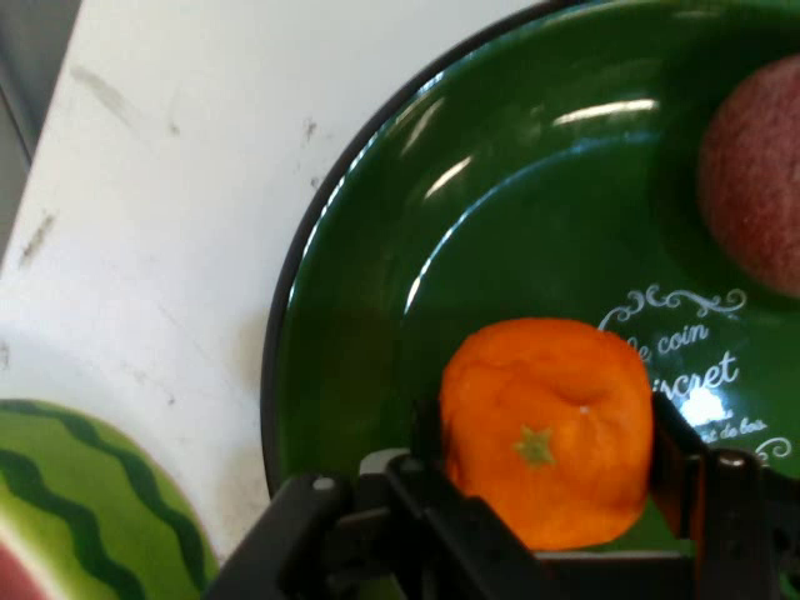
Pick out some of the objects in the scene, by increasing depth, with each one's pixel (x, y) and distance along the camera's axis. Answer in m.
- red apple: [749, 180], 0.183 m
- watermelon slice: [85, 514], 0.205 m
- green plate: [544, 164], 0.230 m

